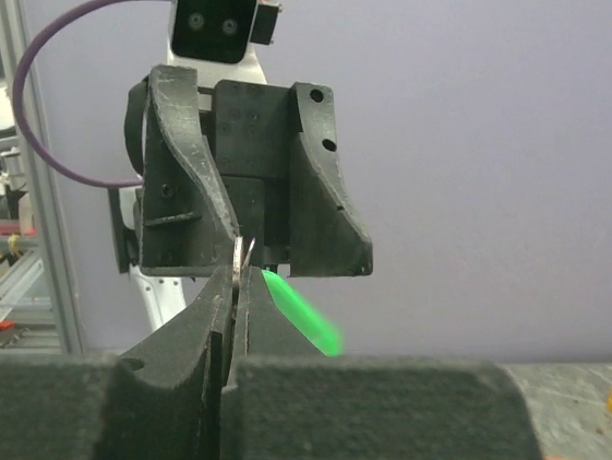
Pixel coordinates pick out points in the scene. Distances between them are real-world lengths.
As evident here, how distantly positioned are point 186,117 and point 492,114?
0.605 meters

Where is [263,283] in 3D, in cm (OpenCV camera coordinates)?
(-1.2, 1.4, 12.5)

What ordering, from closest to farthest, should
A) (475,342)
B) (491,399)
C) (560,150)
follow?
1. (491,399)
2. (560,150)
3. (475,342)

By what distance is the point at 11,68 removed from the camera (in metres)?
0.578

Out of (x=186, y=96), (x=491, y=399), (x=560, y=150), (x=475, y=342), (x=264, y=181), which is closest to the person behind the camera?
(x=491, y=399)

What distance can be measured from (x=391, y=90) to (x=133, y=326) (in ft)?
1.829

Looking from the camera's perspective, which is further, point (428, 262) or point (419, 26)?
point (428, 262)

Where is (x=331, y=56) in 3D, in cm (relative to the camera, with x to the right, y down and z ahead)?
(3.3, -23.8, 64.9)

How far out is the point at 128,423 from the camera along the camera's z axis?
0.037 meters

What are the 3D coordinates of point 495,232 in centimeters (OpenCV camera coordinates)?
(29.8, 0.3, 78.3)

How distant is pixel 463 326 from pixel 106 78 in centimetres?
69.8

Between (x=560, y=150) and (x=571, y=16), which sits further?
(x=560, y=150)

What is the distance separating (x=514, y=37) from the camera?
666 millimetres

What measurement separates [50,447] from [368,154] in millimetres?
702

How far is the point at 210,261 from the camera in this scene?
0.592 ft

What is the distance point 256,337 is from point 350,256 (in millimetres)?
96

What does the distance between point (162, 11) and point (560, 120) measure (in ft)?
1.917

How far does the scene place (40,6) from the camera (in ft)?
1.888

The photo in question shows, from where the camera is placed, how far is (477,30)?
657 millimetres

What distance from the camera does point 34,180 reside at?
2.108 ft

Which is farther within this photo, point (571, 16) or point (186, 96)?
point (571, 16)

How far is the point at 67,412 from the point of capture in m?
0.030

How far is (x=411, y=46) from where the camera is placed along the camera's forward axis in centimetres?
65.6
